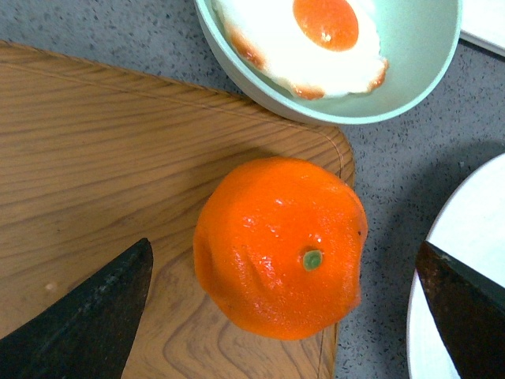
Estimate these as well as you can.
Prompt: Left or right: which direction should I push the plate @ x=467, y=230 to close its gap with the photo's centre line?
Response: Left

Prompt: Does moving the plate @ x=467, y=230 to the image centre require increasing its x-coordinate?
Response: No

